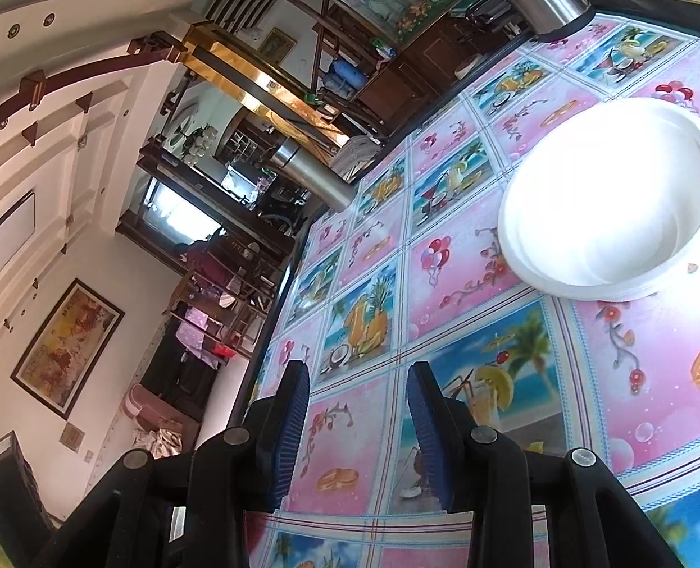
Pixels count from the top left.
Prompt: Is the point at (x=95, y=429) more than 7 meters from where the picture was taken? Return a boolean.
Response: false

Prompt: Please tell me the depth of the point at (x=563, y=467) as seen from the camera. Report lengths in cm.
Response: about 6.4 centimeters

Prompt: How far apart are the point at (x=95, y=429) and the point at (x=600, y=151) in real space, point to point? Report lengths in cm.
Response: about 492.7 centimeters

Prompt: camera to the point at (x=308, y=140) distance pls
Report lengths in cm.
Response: about 336.3 centimeters

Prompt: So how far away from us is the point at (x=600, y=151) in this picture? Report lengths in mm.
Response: about 172 millimeters

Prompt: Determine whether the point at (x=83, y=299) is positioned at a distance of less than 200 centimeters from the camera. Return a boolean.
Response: false

